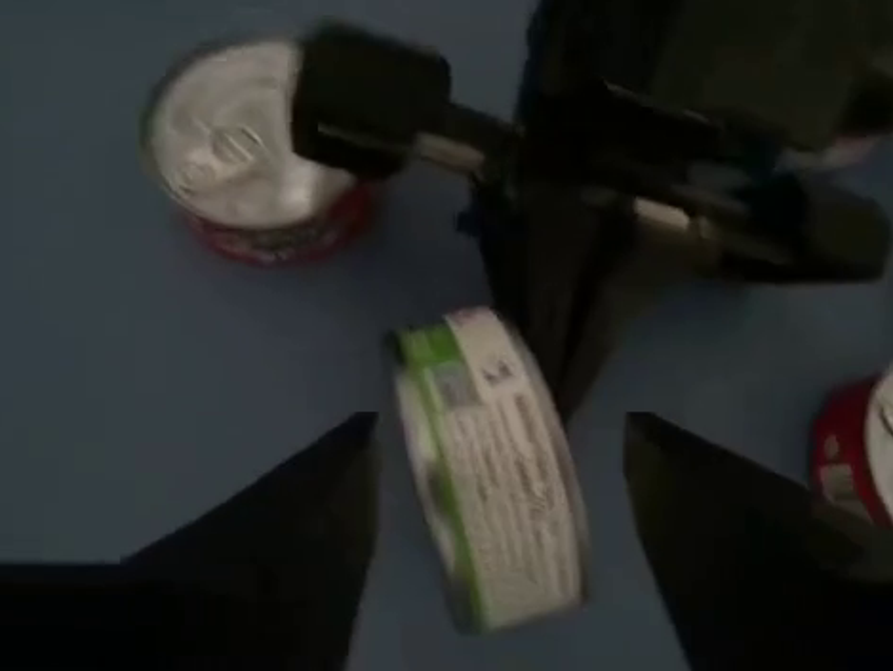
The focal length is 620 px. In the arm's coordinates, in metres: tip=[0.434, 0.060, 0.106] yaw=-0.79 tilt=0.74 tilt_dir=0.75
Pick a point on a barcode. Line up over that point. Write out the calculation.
Barcode: at (450, 374)
Going straight down, the gripper lands at: (464, 503)
Error right in the picture ~ -0.008 m
Error up in the picture ~ 0.016 m
Picture right, in the arm's axes = (cos(yaw), sin(yaw)) = (cos(-0.79), sin(-0.79)) = (0.704, -0.710)
Picture up, in the arm's axes = (-sin(yaw), cos(yaw)) = (0.710, 0.704)
Move = error right * picture right + error up * picture up = -0.008 * (0.704, -0.710) + 0.016 * (0.710, 0.704) = (0.006, 0.017) m
Target = tip + move = (0.434, 0.060) + (0.006, 0.017) = (0.440, 0.077) m
Distance to move = sqrt(0.006**2 + 0.017**2) = 0.018 m
Lined up to begin with (within 0.02 m)? 0.018 < 0.02, so yes
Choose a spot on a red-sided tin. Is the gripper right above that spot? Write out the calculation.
Red-sided tin: at (277, 206)
Going straight down, the gripper lands at: (464, 503)
Error right in the picture ~ -0.066 m
Error up in the picture ~ 0.097 m
Picture right, in the arm's axes = (cos(yaw), sin(yaw)) = (cos(-0.79), sin(-0.79)) = (0.704, -0.710)
Picture up, in the arm's axes = (-sin(yaw), cos(yaw)) = (0.710, 0.704)
Move = error right * picture right + error up * picture up = -0.066 * (0.704, -0.710) + 0.097 * (0.710, 0.704) = (0.022, 0.115) m
Target = tip + move = (0.434, 0.060) + (0.022, 0.115) = (0.456, 0.175) m
Distance to move = sqrt(0.022**2 + 0.115**2) = 0.117 m
Lined up (within 0.02 m)? 0.117 >= 0.02, so no
